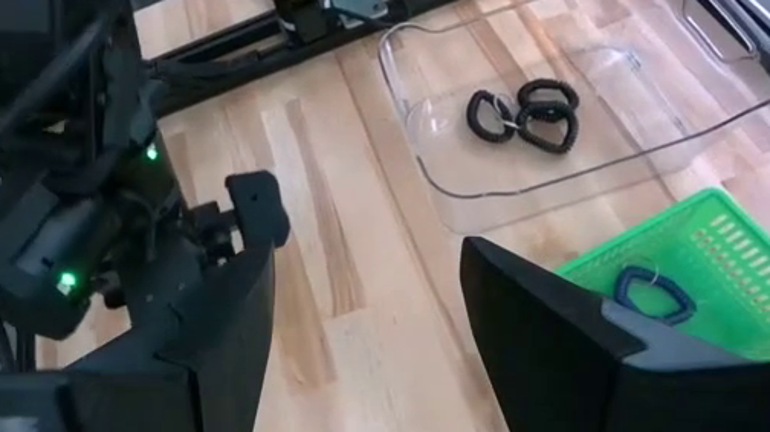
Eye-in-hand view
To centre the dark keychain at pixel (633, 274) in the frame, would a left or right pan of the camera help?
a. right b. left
a
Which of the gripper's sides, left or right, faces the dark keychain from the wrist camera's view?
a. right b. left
a
